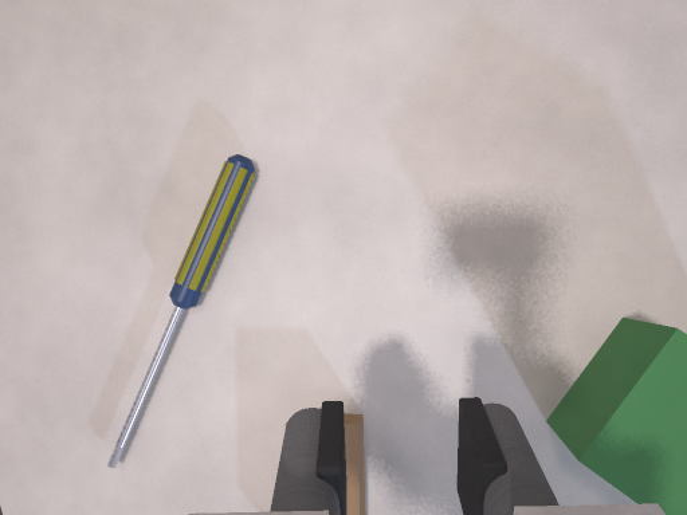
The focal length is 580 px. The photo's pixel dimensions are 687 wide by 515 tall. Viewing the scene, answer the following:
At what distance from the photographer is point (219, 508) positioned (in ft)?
0.846

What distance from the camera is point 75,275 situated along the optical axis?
272 mm

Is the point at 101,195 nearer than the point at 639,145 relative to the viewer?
No

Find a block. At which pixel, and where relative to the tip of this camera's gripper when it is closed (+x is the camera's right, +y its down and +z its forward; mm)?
(632, 415), offset (78, 5, 45)

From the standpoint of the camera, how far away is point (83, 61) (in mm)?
275

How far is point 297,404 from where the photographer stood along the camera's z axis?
0.834ft

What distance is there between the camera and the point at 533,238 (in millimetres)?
242

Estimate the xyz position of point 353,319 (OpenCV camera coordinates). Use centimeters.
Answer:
(0.4, 2.7, 25.2)

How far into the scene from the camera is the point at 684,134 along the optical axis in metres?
0.235

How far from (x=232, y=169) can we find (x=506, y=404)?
0.152 metres

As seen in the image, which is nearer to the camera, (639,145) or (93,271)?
(639,145)

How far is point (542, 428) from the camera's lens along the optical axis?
23.9cm

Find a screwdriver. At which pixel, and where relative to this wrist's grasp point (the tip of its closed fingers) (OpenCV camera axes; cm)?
(196, 267), offset (-7.7, -4.1, 11.0)

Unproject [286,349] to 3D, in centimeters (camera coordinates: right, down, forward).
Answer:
(-2.5, 4.1, 25.6)

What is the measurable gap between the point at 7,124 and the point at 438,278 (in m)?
0.218

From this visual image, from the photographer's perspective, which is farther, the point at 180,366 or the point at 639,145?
the point at 180,366

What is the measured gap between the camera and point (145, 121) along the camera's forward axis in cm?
27.0

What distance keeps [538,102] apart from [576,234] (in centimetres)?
5.8

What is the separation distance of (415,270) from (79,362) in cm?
16.1
